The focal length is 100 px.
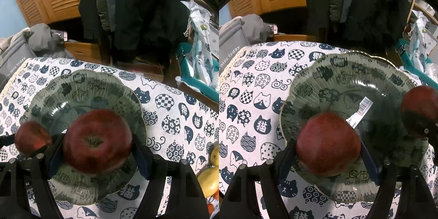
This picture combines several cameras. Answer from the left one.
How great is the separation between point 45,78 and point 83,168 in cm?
30.1

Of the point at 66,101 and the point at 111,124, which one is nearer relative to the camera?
the point at 111,124

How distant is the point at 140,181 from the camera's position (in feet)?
0.435

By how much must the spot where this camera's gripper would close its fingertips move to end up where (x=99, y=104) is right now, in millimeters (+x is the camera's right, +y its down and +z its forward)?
(-9, -46, 90)

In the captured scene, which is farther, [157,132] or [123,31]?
[123,31]

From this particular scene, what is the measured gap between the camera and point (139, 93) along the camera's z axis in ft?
0.687

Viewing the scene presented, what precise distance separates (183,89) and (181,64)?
10.0cm

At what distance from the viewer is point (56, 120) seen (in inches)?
8.54

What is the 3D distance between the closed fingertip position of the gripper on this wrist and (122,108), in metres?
0.080

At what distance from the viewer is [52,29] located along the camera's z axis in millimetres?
552

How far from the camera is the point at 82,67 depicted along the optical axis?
0.826 feet

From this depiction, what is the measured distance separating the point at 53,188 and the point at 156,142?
0.714 ft

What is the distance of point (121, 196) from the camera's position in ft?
0.411

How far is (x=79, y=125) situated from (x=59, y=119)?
159mm

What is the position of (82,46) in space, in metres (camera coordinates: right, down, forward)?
(-0.182, -0.448, 0.617)

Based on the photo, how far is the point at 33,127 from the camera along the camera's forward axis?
13.7 cm

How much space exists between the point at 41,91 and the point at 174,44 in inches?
20.53

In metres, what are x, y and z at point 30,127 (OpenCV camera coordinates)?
(-0.129, 0.030, 0.133)

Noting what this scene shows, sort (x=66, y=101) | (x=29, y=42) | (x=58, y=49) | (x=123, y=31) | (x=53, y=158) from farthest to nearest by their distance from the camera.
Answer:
(x=58, y=49) → (x=29, y=42) → (x=123, y=31) → (x=66, y=101) → (x=53, y=158)

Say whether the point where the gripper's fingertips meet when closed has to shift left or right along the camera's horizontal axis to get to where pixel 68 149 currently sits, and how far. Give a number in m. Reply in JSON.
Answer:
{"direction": "left", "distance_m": 0.021}

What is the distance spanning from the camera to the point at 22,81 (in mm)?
273

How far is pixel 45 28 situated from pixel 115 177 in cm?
82.6

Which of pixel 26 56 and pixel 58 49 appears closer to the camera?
pixel 26 56

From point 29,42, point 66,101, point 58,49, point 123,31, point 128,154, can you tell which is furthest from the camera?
point 58,49

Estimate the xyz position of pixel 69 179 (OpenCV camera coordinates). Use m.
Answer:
(-0.074, 0.137, 0.157)

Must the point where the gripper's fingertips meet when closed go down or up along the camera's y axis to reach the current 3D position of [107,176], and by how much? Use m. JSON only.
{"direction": "down", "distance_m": 0.078}

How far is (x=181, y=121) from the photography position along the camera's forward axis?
0.167m
